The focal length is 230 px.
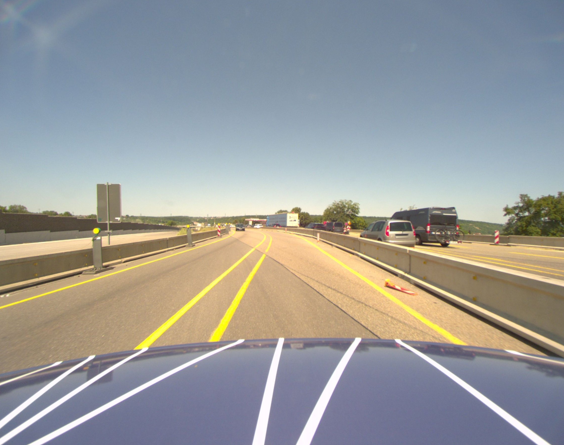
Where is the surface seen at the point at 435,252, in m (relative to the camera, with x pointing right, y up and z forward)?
(7.97, -1.57, 11.77)

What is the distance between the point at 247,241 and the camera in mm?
19163

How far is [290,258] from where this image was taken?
10.2m

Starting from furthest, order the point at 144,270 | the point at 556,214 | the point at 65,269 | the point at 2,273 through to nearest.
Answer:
the point at 556,214 → the point at 144,270 → the point at 65,269 → the point at 2,273

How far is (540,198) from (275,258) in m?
67.7

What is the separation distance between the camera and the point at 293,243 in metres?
17.1

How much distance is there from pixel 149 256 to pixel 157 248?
95 cm

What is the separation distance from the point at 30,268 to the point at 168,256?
222 inches

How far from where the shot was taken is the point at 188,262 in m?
9.66

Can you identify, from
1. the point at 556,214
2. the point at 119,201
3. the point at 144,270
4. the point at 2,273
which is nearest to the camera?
the point at 2,273

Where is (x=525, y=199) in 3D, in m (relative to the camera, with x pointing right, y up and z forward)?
(51.27, 4.90, 48.04)

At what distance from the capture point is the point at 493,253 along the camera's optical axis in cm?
1220

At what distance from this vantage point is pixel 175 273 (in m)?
7.65

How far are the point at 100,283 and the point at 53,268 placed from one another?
1.35 meters

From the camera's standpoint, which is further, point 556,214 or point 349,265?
point 556,214

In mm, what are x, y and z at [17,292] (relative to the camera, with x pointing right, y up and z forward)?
(-6532, -1738, 5552)

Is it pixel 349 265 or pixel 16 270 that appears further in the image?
pixel 349 265

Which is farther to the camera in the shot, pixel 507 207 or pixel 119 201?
pixel 507 207

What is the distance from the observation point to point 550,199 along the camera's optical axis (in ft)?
150

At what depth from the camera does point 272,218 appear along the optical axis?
58.5 meters

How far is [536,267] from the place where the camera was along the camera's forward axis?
25.6 ft

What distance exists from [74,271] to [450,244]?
56.1 ft

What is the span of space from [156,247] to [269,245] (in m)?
6.67
